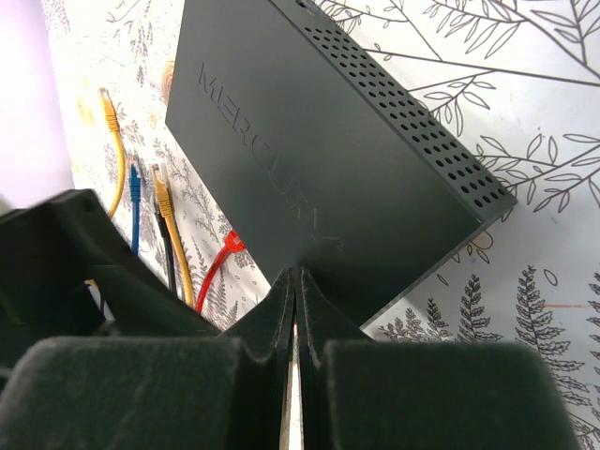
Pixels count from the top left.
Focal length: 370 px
Query: how much deeper in the frame is pixel 97,58 than pixel 567,31
Result: 26.3 centimeters.
Query: please estimate depth for pixel 414,434
Result: 2.9 centimeters.
Query: How far into the scene is pixel 22,175, counting from the camera?
Result: 58.9 centimeters.
Query: How far apart, point to point, are pixel 331,236 and pixel 567,31?
Result: 8.8 centimeters.
